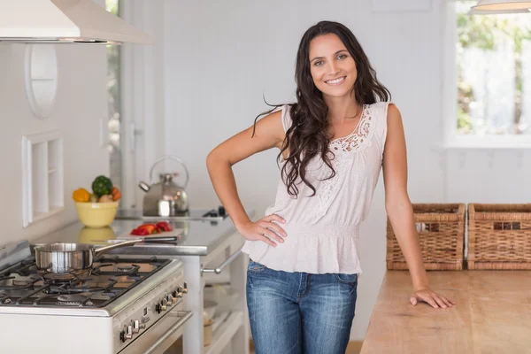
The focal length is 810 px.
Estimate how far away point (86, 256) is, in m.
2.484
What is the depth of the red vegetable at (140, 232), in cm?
318.2
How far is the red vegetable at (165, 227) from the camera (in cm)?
325.5
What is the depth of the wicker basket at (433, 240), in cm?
262.7
